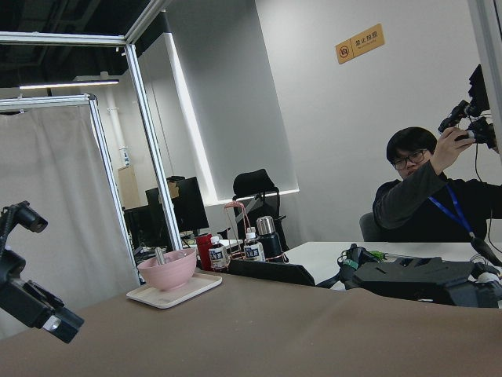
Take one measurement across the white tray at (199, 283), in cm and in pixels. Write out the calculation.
Physical size: about 26.9 cm
Edge pixels: (136, 300), (220, 282)
Apparent size = sqrt((220 - 136)^2 + (300 - 282)^2) = 86 px
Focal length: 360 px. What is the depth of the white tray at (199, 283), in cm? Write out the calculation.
Distance = focal length * physical size / apparent size = 360 * 26.9 / 86 = 112.6 cm
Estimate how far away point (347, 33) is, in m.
2.685
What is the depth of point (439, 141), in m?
1.050
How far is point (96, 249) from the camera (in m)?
1.788
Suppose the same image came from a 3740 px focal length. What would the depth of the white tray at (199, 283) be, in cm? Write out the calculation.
Distance = focal length * physical size / apparent size = 3740 * 26.9 / 86 = 1169.8 cm
